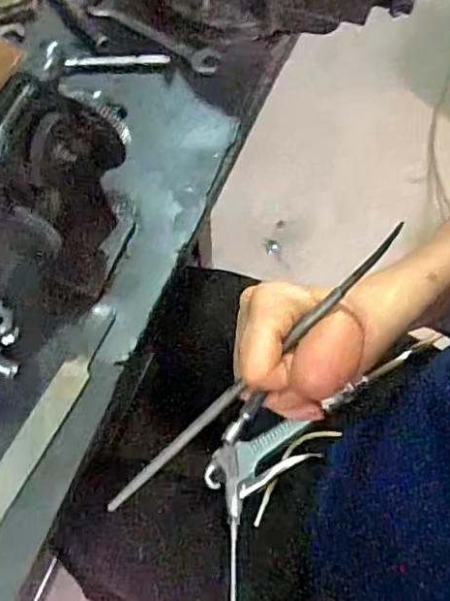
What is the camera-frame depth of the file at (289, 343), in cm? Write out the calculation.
Edges: (111, 511), (397, 235)
Real span across the line of sight ≈ 21.5 cm
Span in pixels = √((397 − 111)² + (511 − 235)²) = 397 px
Focal length ≈ 580 px
Depth = focal length × real span / span in pixels = 580 × 21.5 / 397 = 31.4 cm
